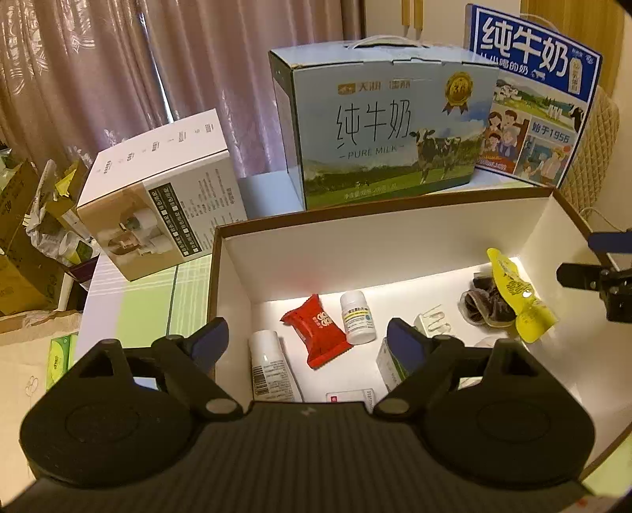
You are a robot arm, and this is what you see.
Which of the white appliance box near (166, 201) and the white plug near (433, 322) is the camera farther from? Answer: the white appliance box
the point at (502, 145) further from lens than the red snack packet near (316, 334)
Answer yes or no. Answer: yes
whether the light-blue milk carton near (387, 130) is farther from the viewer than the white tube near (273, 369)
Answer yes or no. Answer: yes
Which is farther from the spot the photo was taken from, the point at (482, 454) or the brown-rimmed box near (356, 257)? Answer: the brown-rimmed box near (356, 257)
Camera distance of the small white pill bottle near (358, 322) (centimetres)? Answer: around 26.3 centimeters
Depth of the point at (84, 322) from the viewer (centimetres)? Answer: around 30.0 centimeters
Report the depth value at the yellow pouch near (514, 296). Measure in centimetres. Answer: around 24.0 centimeters
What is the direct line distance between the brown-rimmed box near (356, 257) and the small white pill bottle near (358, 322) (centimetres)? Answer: around 6.0 centimeters
